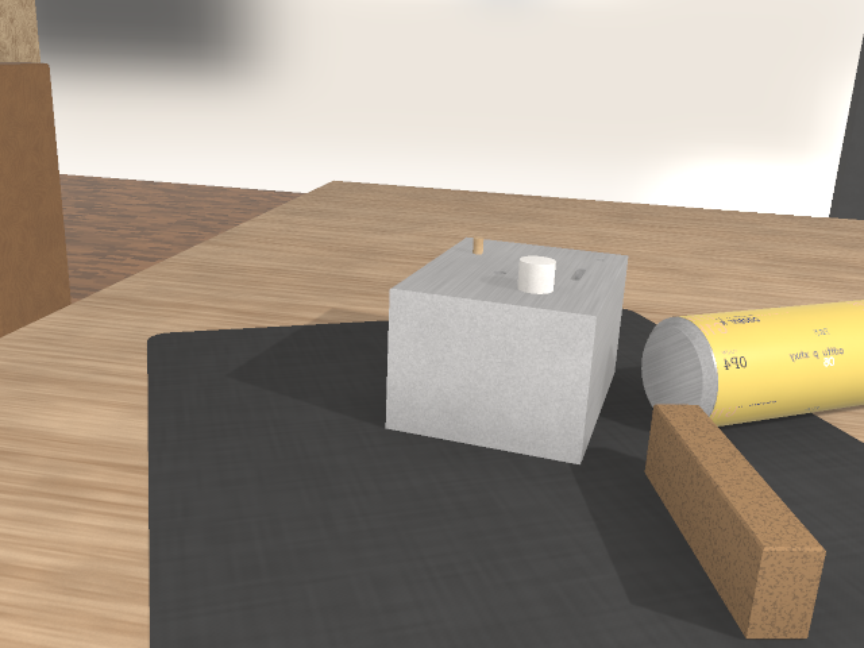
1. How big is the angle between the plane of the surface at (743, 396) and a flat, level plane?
85 deg
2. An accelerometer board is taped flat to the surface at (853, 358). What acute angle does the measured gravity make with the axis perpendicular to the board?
70 deg
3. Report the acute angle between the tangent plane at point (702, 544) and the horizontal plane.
90 deg
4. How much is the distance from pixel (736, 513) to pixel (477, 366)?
13.0 cm
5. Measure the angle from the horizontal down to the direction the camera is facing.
18 deg
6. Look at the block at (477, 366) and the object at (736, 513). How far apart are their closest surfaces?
2.6 cm
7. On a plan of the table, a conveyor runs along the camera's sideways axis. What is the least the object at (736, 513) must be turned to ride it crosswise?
4 deg
